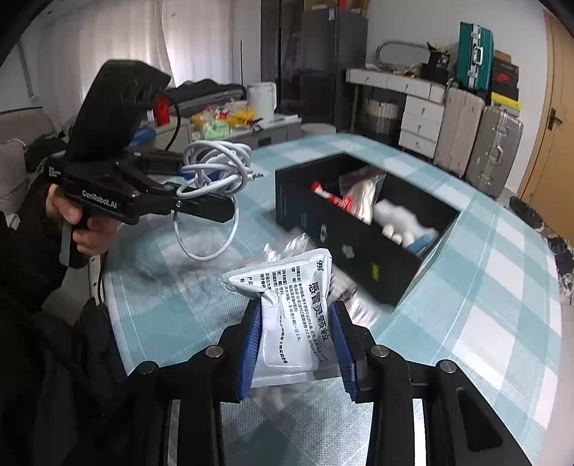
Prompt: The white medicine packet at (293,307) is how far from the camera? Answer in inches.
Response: 4.7 in

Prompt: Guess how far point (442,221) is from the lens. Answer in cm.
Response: 21.9 cm

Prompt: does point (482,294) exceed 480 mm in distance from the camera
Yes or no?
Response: no

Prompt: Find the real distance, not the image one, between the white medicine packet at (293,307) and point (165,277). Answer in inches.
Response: 6.8 in

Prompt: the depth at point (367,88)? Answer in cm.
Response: 195.1 cm

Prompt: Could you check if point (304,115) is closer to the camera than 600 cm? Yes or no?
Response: yes

